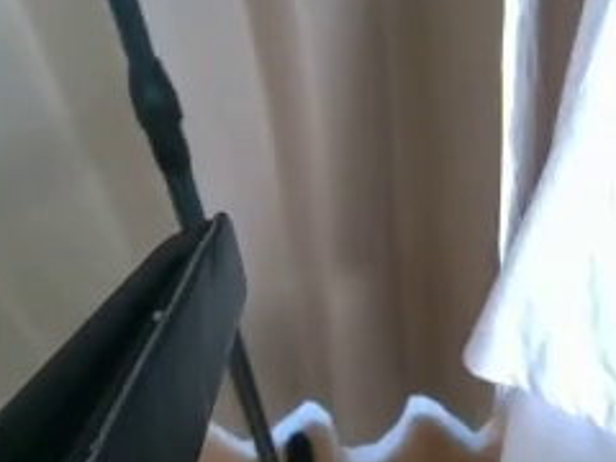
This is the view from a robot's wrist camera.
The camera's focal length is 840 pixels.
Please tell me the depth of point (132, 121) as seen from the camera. 101.0cm.
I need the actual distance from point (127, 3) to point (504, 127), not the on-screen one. 47.3cm.
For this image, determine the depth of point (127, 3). 65.4cm.
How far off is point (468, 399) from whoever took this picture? 135.6cm.
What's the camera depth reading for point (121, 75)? 96.2cm.
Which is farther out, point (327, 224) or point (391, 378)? Point (391, 378).
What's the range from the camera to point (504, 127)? 96.4cm.
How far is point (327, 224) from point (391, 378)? 40.7cm.
